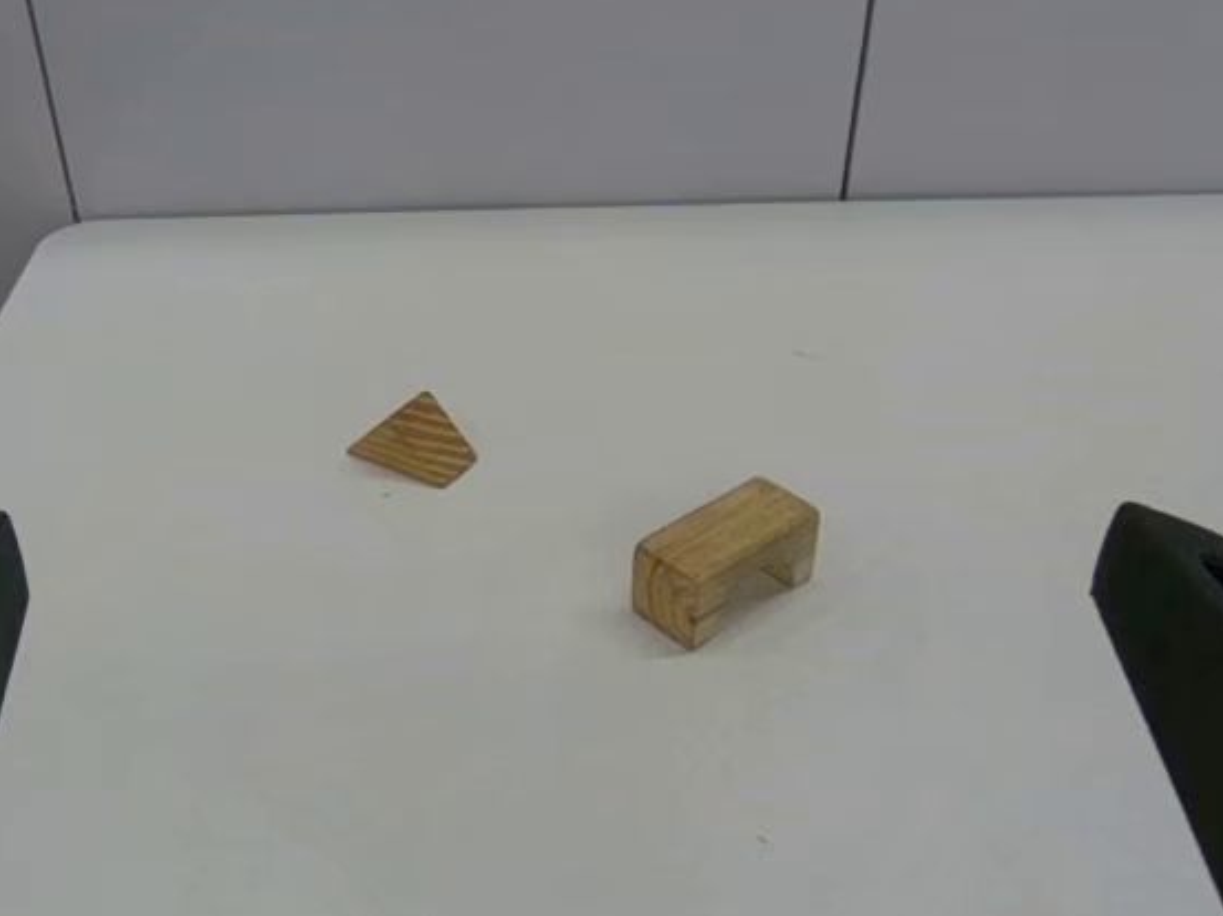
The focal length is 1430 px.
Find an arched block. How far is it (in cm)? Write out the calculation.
Position in the image: (728, 560)
Endpoints: (635, 614), (813, 506)
Apparent size = √((813 - 635)² + (614 - 506)²) = 208 px
True size ≈ 7.0 cm
Distance from the camera = focal length × true size / apparent size = 1430 × 7.0 / 208 = 48.1 cm
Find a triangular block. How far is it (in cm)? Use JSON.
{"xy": [414, 439], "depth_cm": 57.1}
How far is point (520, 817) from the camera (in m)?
0.424
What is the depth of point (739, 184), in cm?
72.8
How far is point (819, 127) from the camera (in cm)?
70.8
